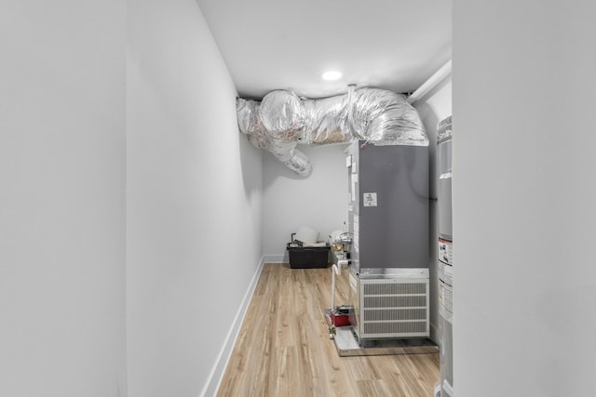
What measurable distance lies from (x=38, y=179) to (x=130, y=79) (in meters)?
0.63

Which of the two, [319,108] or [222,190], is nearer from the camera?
[222,190]

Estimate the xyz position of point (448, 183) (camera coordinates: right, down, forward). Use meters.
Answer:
(0.70, -0.07, 1.41)

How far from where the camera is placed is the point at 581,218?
1.84 ft

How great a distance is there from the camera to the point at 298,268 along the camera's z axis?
5.24 meters

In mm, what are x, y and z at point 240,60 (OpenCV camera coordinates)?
(-475, -1144, 2504)

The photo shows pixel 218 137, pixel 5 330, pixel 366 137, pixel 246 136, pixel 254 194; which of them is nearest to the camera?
pixel 5 330

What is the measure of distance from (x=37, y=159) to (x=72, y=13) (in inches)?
11.3

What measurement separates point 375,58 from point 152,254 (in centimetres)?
223

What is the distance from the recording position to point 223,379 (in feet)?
6.98

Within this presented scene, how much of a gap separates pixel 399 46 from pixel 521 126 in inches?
73.8

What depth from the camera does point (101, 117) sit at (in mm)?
644

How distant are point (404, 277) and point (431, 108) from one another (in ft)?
5.33

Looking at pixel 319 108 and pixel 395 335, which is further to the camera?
pixel 319 108

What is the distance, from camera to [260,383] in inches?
82.3

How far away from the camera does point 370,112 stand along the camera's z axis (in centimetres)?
291

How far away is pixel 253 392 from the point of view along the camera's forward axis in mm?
1992

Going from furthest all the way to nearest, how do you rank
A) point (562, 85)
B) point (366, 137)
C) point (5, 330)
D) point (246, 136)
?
point (246, 136), point (366, 137), point (562, 85), point (5, 330)

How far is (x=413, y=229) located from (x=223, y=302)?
1.73m

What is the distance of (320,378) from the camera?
2156 millimetres

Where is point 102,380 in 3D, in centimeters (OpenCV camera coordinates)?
(-42, 39, 64)

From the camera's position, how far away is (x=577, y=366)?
570 mm
